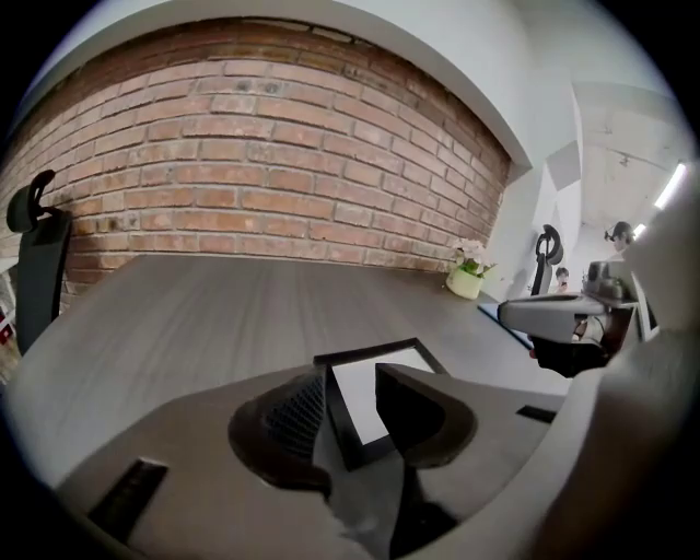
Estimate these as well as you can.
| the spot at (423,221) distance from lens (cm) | 54.1 |
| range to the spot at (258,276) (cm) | 32.0 |
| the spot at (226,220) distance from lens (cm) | 34.2 |
